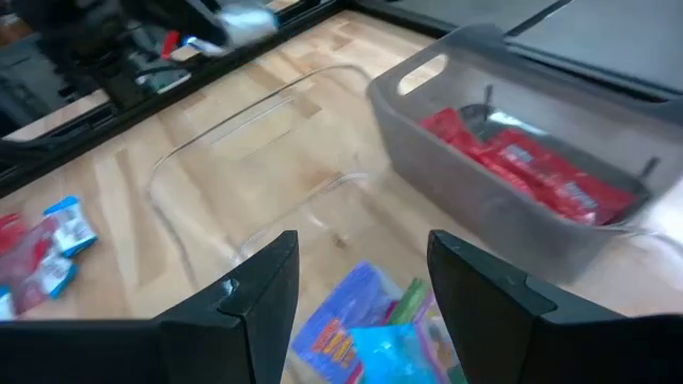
Q1. The point at (253, 80) or the point at (446, 127): which one is nearer the camera? Tell me briefly.
A1. The point at (446, 127).

Q2. does the point at (143, 312) sit closer to the lens than the point at (210, 60) does
A2. yes

Q3. farther from camera: the point at (441, 118) than the point at (485, 310)?
A3. yes

Q4. Would the point at (432, 132) be more than 710 mm from the camera in this shot?
A4. no

Q5. What is the Euclidean distance between the point at (210, 60) and the point at (441, 118)? Tell me briefly.
A5. approx 380 mm

